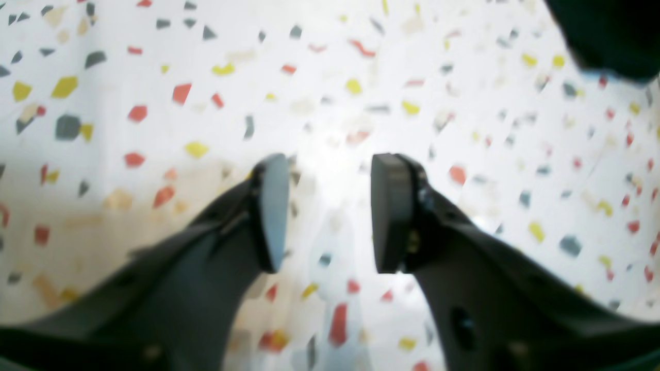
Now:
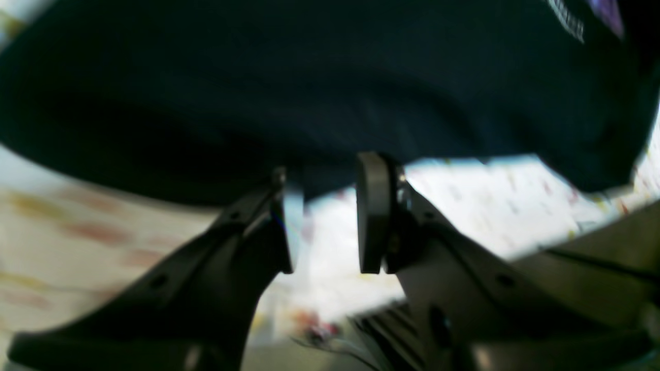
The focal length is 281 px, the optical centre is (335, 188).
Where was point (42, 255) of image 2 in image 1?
hidden
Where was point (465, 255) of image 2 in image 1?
on the gripper
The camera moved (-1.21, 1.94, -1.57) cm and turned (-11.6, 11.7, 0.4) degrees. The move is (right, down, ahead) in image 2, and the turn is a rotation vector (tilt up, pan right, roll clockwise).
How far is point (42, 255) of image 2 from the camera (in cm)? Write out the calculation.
Same point in image 1: hidden, so can't triangulate
Depth ≈ 12.5 cm
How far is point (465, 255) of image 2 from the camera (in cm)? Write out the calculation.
Same point in image 1: it moves with the camera, so can't triangulate
Depth ≈ 6.5 cm
